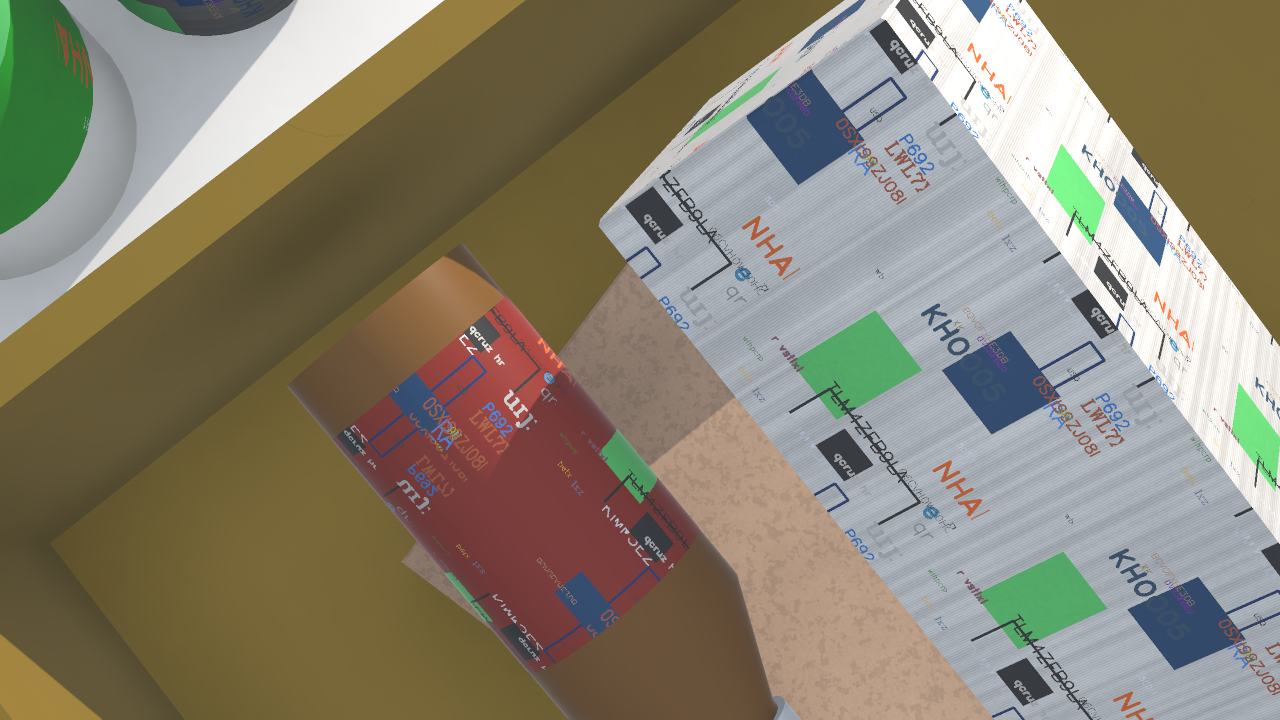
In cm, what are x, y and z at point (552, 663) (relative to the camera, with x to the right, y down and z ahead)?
(-1.9, 6.5, 39.6)

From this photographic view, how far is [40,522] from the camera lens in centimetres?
45.3

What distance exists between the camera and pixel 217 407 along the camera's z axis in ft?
1.566

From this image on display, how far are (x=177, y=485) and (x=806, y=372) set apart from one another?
0.205 meters

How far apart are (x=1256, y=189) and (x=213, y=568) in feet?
0.948

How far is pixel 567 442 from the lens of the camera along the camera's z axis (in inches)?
15.41

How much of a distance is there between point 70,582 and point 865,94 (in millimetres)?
257

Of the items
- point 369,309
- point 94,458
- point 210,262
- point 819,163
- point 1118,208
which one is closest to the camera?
point 819,163

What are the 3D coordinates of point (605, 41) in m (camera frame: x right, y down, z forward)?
(-0.008, -0.075, 0.440)

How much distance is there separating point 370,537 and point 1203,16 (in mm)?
260

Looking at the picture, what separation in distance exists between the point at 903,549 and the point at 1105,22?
0.205 m

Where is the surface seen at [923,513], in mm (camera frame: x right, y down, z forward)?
(53, 29, 347)

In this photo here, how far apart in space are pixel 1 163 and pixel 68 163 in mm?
32

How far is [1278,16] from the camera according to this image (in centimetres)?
49.6

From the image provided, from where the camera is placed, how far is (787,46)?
1.240 feet

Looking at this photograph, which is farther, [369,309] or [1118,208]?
[369,309]

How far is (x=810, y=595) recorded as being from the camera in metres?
0.440

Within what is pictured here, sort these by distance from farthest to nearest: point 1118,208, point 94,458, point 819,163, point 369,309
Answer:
point 369,309, point 94,458, point 1118,208, point 819,163

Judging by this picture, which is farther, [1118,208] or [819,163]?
[1118,208]

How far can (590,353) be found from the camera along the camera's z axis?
1.471ft

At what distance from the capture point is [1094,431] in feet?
1.075

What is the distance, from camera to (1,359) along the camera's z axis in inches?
14.35

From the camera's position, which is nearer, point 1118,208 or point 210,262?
point 1118,208
